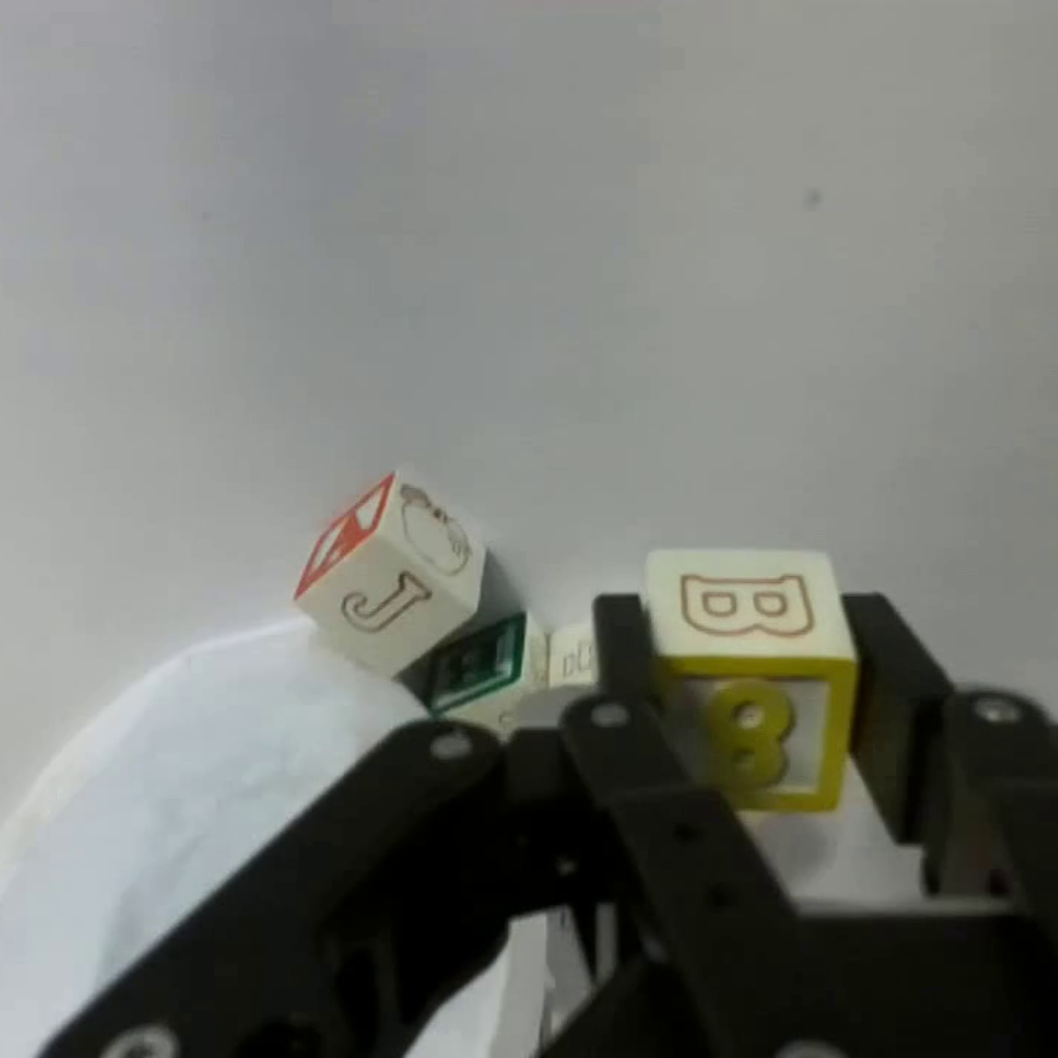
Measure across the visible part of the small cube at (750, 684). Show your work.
Real size ≈ 4.0 cm
Edges: (750, 550), (750, 810)
Apparent size = 810 - 550 = 260 px
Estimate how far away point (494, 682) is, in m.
0.26
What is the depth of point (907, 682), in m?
0.14
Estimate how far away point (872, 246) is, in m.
0.22
